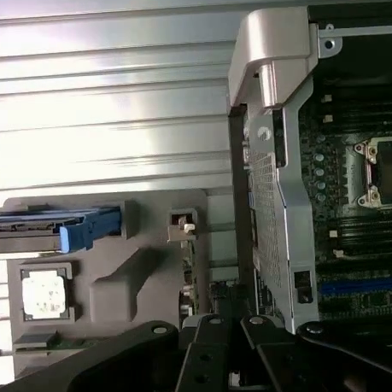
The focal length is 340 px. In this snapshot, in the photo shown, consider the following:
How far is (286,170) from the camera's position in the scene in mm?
211

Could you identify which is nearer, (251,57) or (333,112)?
(251,57)

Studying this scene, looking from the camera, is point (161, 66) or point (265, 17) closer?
point (265, 17)

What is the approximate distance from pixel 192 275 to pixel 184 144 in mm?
146

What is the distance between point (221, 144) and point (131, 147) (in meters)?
0.098

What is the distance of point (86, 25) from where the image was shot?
1.191 feet

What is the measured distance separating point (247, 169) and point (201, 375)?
273 millimetres

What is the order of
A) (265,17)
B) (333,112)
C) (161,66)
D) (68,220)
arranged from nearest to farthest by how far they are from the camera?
(265,17) < (68,220) < (333,112) < (161,66)

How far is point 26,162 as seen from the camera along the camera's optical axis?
14.64 inches

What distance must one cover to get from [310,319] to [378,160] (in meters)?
0.216

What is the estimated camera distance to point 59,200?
36.6 centimetres

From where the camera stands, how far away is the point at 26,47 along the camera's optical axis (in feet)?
1.204

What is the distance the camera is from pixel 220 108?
1.183 feet

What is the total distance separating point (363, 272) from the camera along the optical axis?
1.129ft

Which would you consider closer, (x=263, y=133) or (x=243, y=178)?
(x=263, y=133)

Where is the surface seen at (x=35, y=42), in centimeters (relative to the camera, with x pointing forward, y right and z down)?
(36.6, -17.2, -16.5)

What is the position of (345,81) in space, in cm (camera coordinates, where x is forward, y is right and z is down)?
(33.3, 15.2, -11.6)

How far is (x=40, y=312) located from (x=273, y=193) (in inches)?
10.91

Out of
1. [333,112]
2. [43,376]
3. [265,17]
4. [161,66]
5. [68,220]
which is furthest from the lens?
[161,66]

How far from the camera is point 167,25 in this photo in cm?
35.9

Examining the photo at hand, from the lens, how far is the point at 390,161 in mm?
339

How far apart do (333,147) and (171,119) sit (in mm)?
173

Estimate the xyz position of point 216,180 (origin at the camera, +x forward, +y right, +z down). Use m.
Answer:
(0.364, 0.023, -0.018)
